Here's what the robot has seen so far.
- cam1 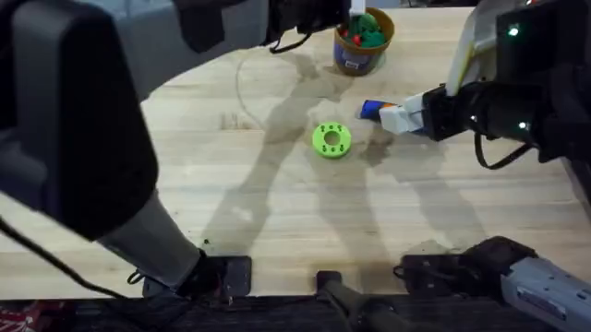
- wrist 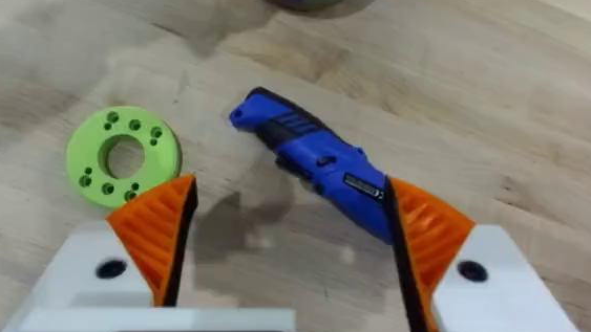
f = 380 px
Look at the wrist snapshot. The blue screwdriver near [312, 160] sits 12.4 inches from the camera.
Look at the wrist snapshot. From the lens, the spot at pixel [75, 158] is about 12.4 inches away.
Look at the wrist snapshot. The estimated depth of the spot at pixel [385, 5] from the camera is 15.1 inches.
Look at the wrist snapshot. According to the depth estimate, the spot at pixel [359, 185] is 12.4 inches from the camera.
